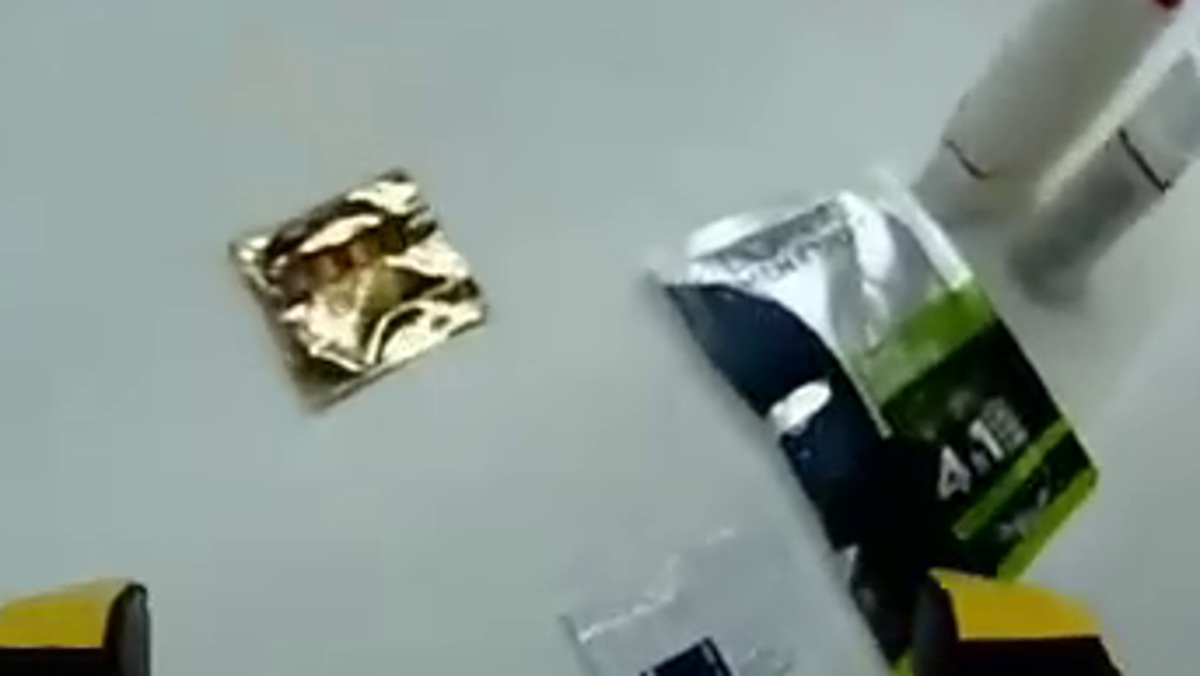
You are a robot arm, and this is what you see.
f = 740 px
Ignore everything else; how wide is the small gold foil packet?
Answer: 5.9 centimetres
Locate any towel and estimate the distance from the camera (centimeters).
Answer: no towel in view
